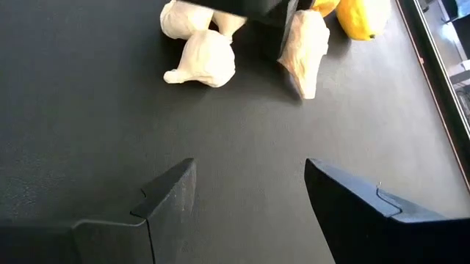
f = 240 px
- What left-right shift would put the TCP in line with the round yellow fruit seen at 363,15, in inches? Return JSON. Use signs: + is right.
- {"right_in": 4.7}
- Project the fingertip-to-round yellow fruit seen at 363,15 vector onto the approach axis: how long is it, in inches? Return JSON.
- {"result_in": 6.7}
- Vertically, in the tool's frame, how far is it from the tool tip's line to the round yellow fruit seen at 363,15, in inches? Return JSON. Use signs: + is up.
- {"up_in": 3.3}
